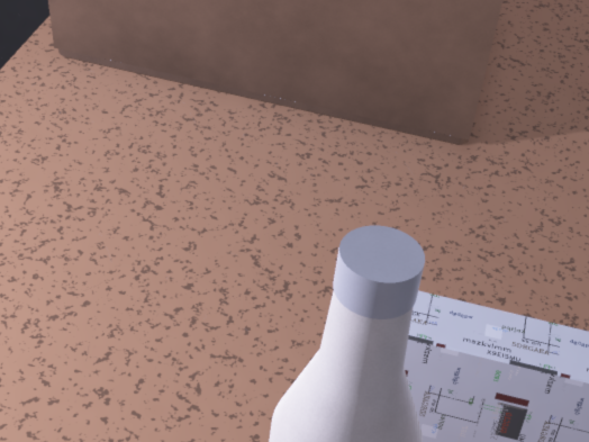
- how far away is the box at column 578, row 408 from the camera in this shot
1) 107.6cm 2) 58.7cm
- 2
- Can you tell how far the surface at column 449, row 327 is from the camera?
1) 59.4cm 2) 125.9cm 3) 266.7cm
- 1
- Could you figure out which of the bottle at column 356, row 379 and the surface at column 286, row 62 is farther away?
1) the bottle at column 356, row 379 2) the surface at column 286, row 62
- 2
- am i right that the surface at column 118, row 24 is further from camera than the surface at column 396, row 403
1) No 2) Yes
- 2
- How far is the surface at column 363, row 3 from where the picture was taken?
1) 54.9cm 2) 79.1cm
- 2
